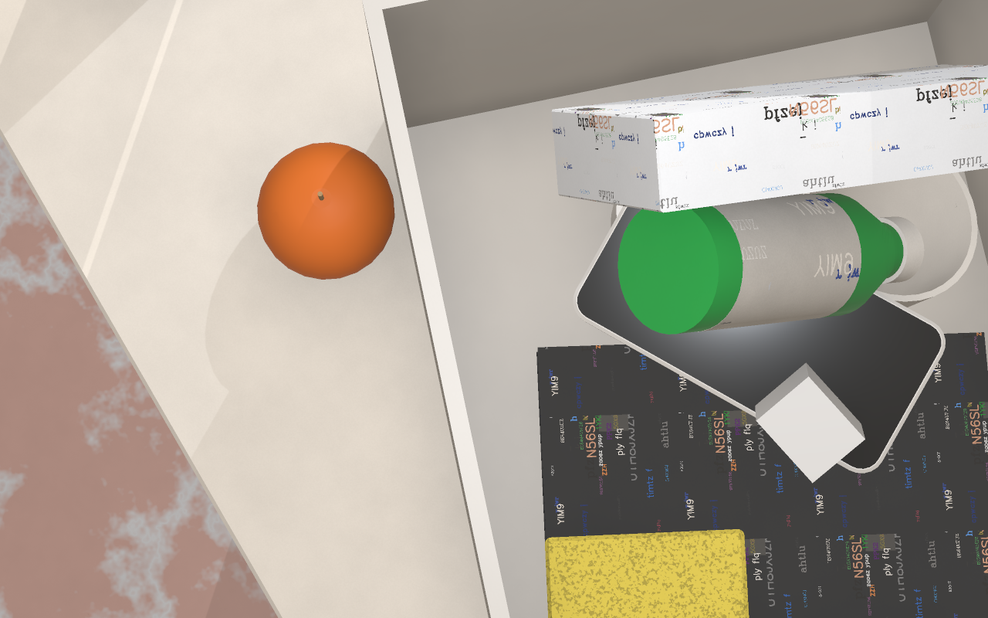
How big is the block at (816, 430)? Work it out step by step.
Actual size ≈ 4.2 cm
Edge pixels: (777, 387), (841, 458)
Size in pixels = √((841 - 777)² + (458 - 387)²) = 96 px
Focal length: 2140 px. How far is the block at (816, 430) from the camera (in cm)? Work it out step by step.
Depth = focal length × actual size / size in pixels = 2140 × 4.2 / 96 = 93.6 cm
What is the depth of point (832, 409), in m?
0.925
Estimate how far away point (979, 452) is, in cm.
106.9
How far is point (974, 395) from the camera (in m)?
1.075
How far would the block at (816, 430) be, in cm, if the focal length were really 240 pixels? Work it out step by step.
Depth = focal length × actual size / size in pixels = 240 × 4.2 / 96 = 10.5 cm
